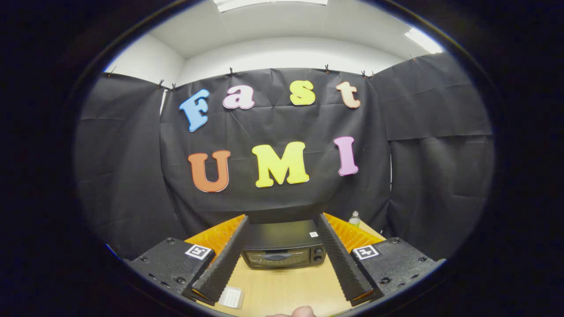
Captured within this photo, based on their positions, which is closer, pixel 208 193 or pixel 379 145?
pixel 208 193

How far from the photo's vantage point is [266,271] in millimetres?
422

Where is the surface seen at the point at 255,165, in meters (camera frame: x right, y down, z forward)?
(-0.187, 0.007, 0.877)

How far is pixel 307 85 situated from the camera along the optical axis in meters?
0.976

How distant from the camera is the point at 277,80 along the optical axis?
3.115 ft

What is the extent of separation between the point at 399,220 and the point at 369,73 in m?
1.632

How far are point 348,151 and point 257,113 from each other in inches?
26.98

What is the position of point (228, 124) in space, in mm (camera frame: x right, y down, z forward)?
(-385, -303, 878)

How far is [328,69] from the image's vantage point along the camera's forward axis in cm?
101.1

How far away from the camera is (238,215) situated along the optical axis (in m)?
0.813

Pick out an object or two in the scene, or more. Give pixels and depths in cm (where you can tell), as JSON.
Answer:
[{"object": "black metal toaster oven", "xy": [284, 246], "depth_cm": 42.7}, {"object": "small clear plastic bottle", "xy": [354, 219]}, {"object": "pale wooden table", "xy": [286, 290]}]

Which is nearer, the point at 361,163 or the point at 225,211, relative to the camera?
the point at 225,211

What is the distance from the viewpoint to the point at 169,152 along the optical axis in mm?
792

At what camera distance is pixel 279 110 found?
928 millimetres

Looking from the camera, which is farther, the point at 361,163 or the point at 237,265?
the point at 361,163

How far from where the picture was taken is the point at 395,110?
2.697 feet

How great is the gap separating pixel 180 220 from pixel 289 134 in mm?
1047

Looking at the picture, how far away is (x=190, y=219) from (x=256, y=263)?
2.157 feet
